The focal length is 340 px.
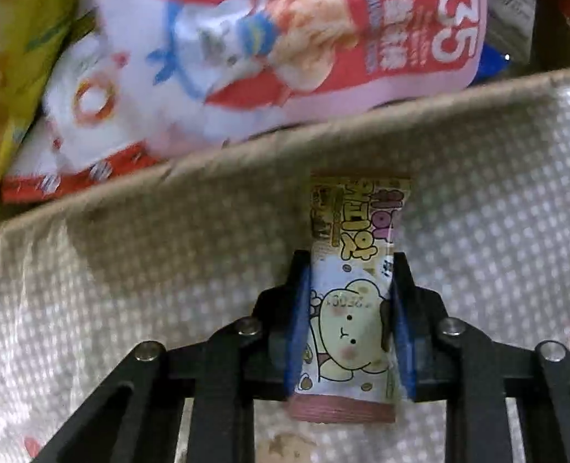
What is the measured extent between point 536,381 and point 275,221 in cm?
9.9

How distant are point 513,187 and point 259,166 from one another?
0.335 feet

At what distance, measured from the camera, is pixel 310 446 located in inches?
4.67

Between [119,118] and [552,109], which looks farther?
[552,109]

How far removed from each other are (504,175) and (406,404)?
3.93 inches

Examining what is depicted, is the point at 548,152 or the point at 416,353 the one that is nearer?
the point at 416,353

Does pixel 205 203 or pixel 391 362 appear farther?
pixel 205 203

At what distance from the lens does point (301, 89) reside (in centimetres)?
8.8

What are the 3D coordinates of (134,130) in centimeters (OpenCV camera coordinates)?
(-4.7, -2.8, 9.3)

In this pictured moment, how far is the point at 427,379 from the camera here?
63 millimetres

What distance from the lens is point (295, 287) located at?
0.099 meters

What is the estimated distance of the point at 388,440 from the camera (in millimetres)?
114

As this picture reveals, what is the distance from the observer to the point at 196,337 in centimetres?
12.7

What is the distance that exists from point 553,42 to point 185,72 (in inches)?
5.75

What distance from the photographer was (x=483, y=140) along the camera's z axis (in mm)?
117

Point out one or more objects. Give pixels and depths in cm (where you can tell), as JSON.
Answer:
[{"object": "yellow bag", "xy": [16, 44]}, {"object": "cardboard box", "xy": [346, 132]}, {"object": "yellow cartoon snack packet", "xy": [358, 220], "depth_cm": 11.4}]

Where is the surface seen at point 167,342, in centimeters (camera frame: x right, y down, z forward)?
(-4.9, 4.6, 12.9)

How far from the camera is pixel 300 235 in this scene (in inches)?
4.87
